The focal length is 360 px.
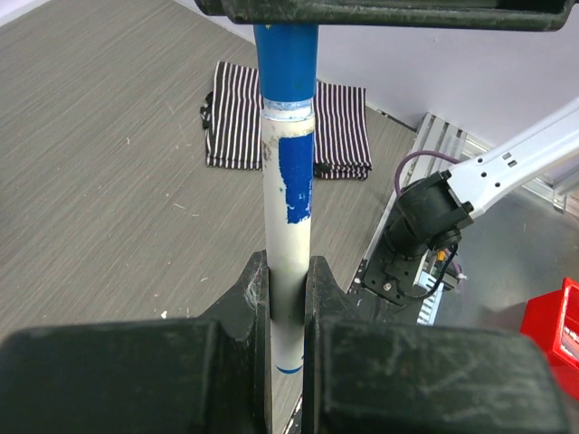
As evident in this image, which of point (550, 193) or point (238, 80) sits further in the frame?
point (550, 193)

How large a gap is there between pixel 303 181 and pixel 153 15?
2.424 feet

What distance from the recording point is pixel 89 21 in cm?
63.1

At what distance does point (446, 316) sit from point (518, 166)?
236 millimetres

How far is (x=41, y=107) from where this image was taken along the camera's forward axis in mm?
527

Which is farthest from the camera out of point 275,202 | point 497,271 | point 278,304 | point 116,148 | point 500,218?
point 500,218

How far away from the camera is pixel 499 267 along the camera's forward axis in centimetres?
57.1

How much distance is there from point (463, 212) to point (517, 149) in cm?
8.8

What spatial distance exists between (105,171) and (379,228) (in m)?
0.415

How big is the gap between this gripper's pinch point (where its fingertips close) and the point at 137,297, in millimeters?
348

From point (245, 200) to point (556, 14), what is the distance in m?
0.465

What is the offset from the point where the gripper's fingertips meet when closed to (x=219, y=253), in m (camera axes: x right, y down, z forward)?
(-0.093, 0.030, 0.332)

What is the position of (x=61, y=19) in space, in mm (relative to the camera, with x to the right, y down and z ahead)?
(-402, -352, 618)

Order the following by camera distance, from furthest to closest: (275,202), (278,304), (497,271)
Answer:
(497,271) > (278,304) > (275,202)

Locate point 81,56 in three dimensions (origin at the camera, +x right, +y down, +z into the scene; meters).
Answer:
(-0.350, -0.273, 0.589)

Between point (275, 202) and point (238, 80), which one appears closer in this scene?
point (275, 202)

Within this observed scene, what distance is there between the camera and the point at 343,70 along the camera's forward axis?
2.342 feet

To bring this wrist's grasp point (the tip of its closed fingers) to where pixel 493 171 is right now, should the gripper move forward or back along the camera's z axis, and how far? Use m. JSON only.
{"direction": "forward", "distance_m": 0.246}

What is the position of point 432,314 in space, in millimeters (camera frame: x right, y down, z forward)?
(205, 137, 506)

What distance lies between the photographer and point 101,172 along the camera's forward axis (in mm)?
500

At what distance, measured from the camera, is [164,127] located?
1.832 ft

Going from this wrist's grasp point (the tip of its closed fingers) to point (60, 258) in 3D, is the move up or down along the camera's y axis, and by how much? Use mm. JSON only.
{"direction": "down", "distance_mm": 32}

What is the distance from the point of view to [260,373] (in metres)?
0.081

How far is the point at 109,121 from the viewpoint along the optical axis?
0.542m

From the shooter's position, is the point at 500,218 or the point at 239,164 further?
the point at 500,218

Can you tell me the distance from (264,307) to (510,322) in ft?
1.861

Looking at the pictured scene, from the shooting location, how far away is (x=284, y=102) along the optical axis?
0.280 feet
